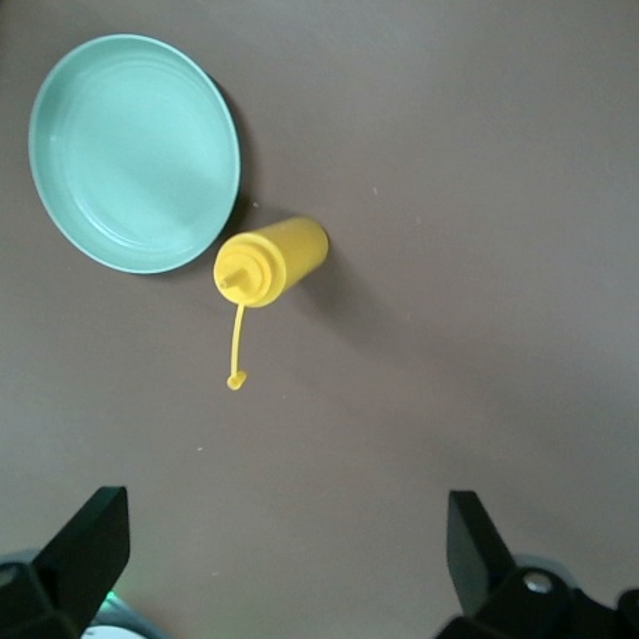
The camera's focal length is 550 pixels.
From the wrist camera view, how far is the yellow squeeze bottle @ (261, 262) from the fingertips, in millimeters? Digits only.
188
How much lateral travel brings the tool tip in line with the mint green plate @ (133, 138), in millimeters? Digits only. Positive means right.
-159
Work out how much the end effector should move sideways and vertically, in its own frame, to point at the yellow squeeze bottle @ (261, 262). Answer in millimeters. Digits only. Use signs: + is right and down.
(-28, -65)
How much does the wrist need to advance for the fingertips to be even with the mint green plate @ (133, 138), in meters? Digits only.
0.341
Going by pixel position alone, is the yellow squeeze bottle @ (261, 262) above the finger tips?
yes
